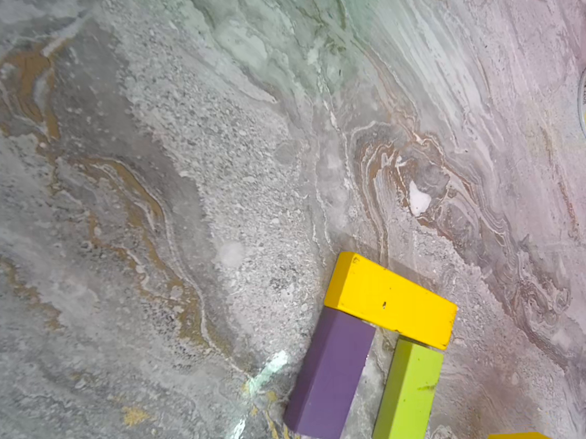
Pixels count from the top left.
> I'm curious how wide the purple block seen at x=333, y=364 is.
~3.1 cm
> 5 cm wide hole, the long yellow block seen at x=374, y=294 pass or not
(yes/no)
yes
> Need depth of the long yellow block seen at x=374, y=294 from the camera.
~19.4 cm
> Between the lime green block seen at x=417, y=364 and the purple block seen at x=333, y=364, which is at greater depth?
the lime green block
